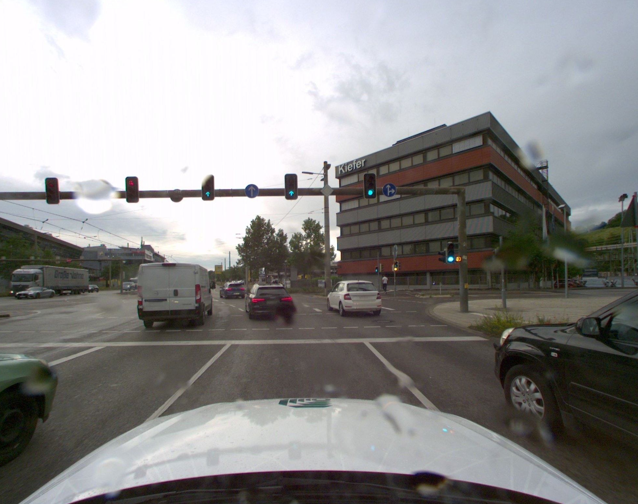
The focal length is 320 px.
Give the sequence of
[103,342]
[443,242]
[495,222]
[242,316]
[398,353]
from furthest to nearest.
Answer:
[443,242], [495,222], [242,316], [103,342], [398,353]

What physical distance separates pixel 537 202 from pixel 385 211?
29949mm

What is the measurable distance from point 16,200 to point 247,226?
33385 millimetres

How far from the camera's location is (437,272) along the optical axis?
4245 cm

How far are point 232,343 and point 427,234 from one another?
128 ft

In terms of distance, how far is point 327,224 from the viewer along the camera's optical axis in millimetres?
28006

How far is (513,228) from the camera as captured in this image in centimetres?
4386

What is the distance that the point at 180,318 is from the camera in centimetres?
977

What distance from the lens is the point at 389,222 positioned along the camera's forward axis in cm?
4735

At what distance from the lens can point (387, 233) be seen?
4656 centimetres

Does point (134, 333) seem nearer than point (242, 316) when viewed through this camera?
Yes

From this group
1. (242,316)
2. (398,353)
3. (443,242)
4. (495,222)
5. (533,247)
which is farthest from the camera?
(443,242)

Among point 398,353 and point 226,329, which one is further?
point 226,329

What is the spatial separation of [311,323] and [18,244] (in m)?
63.6

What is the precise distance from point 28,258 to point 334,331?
210 ft

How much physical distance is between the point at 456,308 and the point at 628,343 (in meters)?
13.8

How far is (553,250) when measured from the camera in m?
33.8

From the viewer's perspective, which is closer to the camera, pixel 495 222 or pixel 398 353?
pixel 398 353

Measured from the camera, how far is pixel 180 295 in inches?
391

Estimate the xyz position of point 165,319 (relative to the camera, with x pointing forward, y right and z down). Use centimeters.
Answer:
(974, -495, 214)

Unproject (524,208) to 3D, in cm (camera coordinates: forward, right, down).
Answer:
(4873, 2966, -608)

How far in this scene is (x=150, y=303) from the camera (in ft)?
31.8

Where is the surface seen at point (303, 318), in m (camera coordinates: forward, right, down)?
(12.30, -0.64, 2.60)
